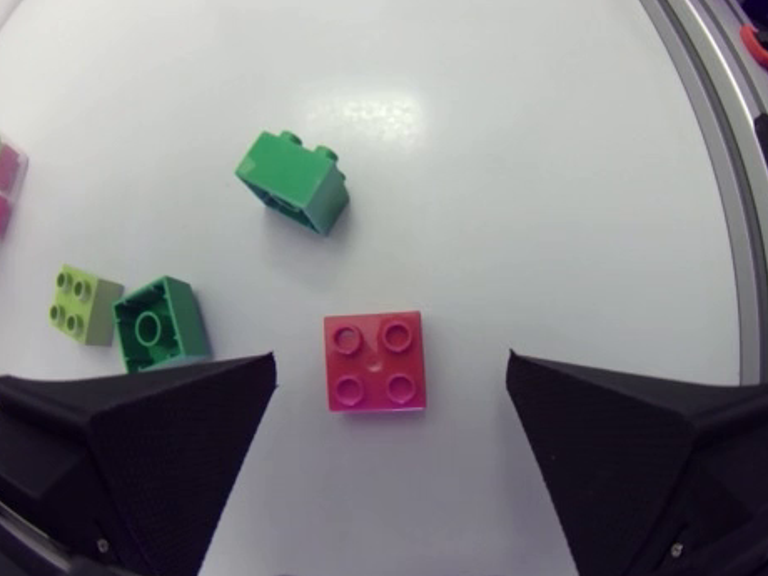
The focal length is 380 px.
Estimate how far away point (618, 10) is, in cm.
17.0
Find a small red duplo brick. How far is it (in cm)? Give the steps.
Pixel: (374, 343)
Edges: (371, 314), (377, 410)
Size in pixels = sqrt((377 - 371)^2 + (410 - 314)^2) = 96 px
Real size: about 3.1 cm
Depth = focal length * real size / size in pixels = 380 * 3.1 / 96 = 12.3 cm
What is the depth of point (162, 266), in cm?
15.0
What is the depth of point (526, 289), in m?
0.138
